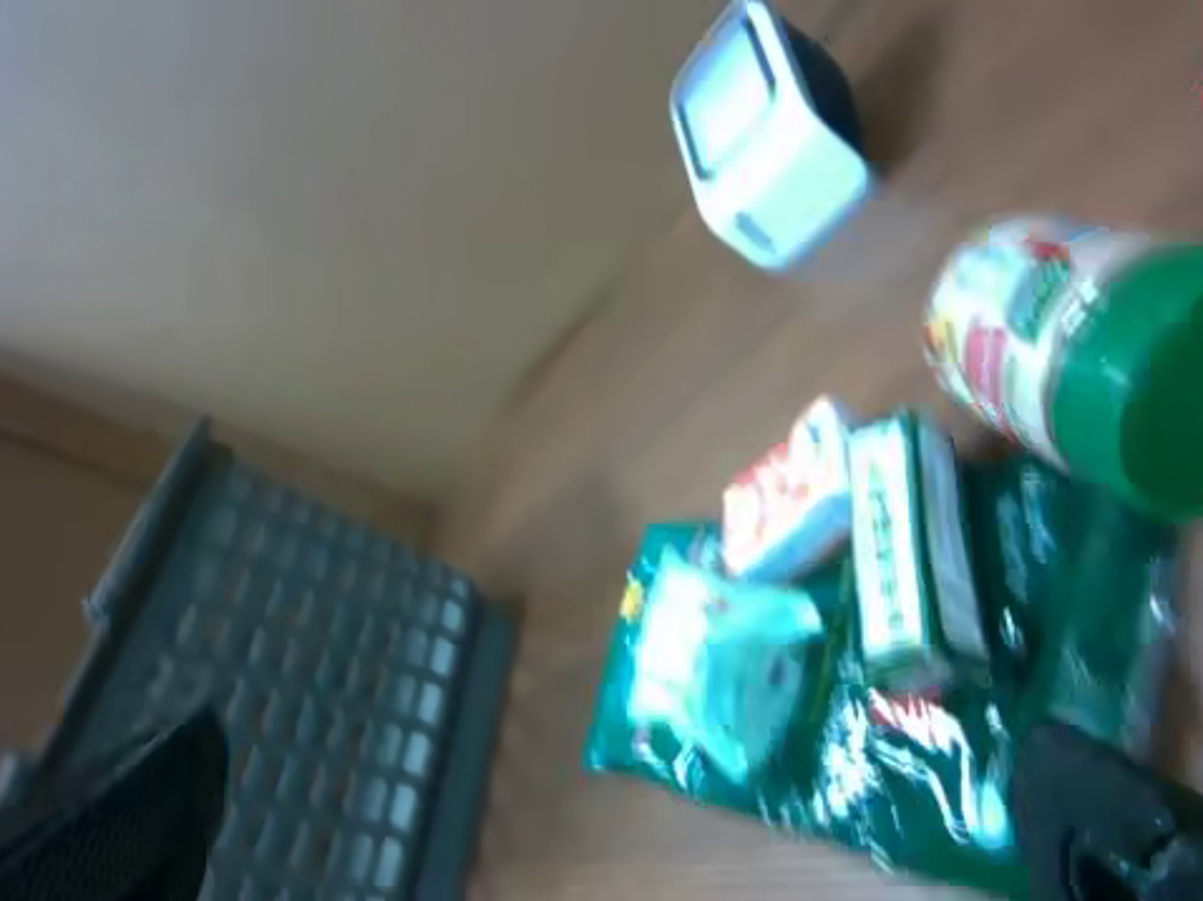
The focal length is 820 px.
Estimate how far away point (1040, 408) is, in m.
0.212
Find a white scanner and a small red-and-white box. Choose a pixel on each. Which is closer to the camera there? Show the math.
White scanner: pixel (766, 127), depth ≈ 44.5 cm
Small red-and-white box: pixel (783, 492), depth ≈ 34.2 cm
Compare the depths: 34.2 < 44.5
Answer: small red-and-white box
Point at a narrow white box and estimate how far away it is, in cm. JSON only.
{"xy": [909, 539], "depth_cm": 26.8}
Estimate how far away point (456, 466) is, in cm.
108.9
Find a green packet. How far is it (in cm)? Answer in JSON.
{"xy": [708, 660], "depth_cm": 33.1}
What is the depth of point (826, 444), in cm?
33.2
